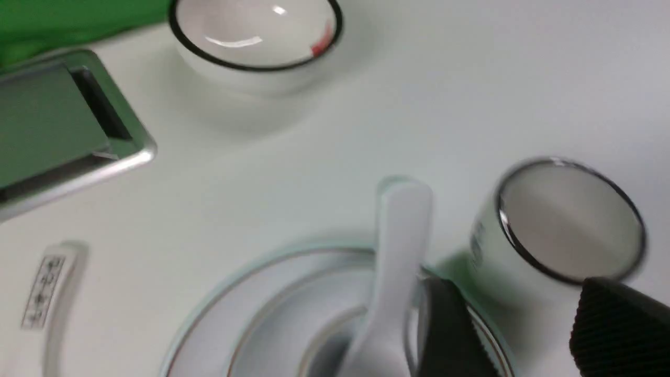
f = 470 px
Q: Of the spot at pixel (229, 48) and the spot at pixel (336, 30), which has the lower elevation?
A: The spot at pixel (229, 48)
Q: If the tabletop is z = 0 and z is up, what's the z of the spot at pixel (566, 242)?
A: 69 mm
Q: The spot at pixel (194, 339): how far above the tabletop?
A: 15 mm
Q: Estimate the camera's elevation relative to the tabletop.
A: 246 mm
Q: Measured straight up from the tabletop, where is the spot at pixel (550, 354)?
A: 0 mm
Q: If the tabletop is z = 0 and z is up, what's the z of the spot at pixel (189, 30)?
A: 47 mm
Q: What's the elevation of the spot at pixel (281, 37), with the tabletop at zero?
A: 24 mm
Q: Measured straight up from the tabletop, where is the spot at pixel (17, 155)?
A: 0 mm
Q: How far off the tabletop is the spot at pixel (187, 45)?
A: 50 mm
